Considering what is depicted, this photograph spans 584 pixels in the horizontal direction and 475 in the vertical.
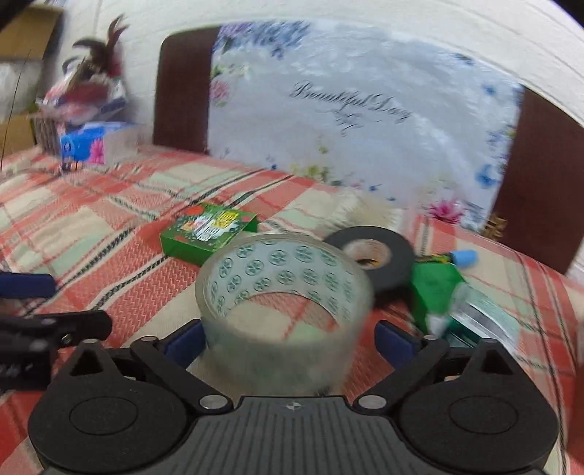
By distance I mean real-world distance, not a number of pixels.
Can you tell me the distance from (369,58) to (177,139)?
1.174ft

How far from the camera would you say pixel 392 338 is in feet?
0.349

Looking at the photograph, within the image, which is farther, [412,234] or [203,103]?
[203,103]

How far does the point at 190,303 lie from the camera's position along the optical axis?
156 millimetres

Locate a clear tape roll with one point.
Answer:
[285,307]

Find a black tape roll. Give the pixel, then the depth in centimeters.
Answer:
(372,256), 18.0 centimeters

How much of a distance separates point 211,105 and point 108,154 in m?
0.184

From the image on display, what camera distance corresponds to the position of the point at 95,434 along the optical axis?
0.115ft

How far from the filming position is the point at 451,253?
219mm

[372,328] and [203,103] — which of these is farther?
[203,103]

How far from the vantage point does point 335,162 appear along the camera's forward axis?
35.4cm

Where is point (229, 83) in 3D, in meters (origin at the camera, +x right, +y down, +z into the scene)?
(-0.102, -0.269, 0.345)

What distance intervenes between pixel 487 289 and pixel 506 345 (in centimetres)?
12.7

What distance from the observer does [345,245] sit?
0.193 m

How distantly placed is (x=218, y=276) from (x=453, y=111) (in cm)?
32.9

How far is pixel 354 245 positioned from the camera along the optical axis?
19.2 cm

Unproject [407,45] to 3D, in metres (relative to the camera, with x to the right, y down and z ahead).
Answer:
(0.140, -0.266, 0.238)

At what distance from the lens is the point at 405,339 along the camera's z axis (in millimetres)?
97

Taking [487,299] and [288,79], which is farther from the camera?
[288,79]

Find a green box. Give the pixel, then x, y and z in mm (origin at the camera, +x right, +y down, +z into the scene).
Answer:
[208, 232], at (-62, -19, 187)
